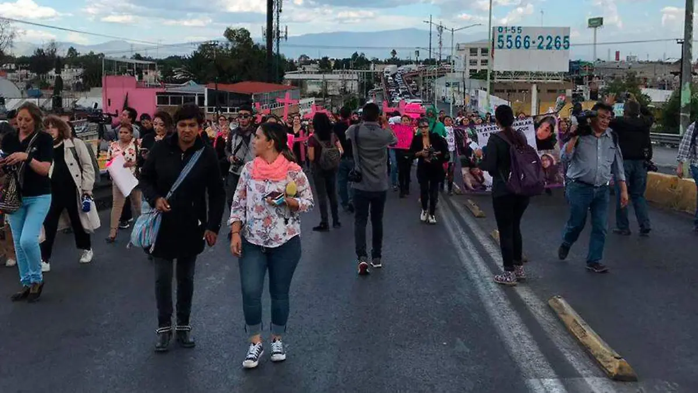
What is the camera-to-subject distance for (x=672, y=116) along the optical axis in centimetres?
5641

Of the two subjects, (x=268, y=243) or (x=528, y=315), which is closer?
(x=268, y=243)

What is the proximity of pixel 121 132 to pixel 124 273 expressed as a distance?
2543 mm

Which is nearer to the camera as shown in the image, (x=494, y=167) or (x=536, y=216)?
(x=494, y=167)

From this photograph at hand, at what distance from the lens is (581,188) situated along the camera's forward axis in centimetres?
793

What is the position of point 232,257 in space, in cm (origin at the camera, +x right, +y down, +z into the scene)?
(-143, 75, 901)

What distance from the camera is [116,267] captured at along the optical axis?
27.7ft

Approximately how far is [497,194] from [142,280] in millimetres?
3806

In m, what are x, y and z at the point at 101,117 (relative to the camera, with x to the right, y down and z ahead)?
(-16.77, -5.36, 49.78)

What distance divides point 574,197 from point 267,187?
166 inches

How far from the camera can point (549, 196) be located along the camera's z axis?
14.6 meters

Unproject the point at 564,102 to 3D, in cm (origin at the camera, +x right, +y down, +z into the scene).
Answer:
(649, -282, 2214)

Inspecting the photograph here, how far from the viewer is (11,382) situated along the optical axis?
4.88 metres

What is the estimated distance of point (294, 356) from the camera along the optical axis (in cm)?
532

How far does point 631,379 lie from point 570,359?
0.51 metres

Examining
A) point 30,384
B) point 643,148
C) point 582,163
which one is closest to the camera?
point 30,384

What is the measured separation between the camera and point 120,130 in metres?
9.92

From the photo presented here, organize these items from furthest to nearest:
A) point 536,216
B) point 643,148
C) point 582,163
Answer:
point 536,216
point 643,148
point 582,163

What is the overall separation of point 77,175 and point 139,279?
60.0 inches

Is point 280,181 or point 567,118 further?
point 567,118

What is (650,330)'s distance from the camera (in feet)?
19.3

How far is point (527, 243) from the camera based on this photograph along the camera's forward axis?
9836 mm

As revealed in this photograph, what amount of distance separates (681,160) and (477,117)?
1468 cm
